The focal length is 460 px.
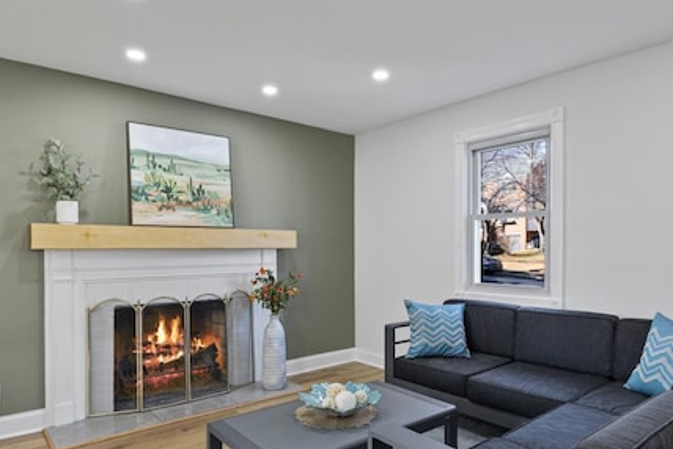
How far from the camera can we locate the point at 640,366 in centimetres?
252

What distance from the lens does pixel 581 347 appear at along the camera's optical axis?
2.99 metres

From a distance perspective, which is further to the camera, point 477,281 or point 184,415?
point 477,281

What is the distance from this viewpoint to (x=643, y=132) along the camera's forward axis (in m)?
3.07

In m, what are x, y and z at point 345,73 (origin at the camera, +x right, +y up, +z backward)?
(0.07, 1.14, -3.59)

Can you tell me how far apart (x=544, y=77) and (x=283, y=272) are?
2.92m

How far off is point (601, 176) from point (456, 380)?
70.3 inches

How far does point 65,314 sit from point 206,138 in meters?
1.83

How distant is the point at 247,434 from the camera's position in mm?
2082

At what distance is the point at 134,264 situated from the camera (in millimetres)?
3754

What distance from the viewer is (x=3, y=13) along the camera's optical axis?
2792 millimetres

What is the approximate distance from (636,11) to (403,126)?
2.42 m

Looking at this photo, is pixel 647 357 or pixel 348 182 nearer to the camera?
pixel 647 357

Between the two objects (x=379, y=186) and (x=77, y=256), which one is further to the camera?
(x=379, y=186)

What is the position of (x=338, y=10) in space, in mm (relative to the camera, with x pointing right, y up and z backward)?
(20, 1201, -2698)

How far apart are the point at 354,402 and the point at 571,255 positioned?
2204 mm

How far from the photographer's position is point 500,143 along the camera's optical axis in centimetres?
400

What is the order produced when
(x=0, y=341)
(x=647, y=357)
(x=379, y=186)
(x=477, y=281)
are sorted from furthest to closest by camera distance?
1. (x=379, y=186)
2. (x=477, y=281)
3. (x=0, y=341)
4. (x=647, y=357)

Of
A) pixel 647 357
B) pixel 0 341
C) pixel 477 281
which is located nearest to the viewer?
pixel 647 357

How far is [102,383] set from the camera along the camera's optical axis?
351 centimetres

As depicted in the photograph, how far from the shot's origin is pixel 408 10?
2682 millimetres

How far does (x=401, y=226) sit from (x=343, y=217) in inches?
30.7

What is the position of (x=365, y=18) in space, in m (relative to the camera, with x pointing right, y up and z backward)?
(0.18, 1.20, -2.78)
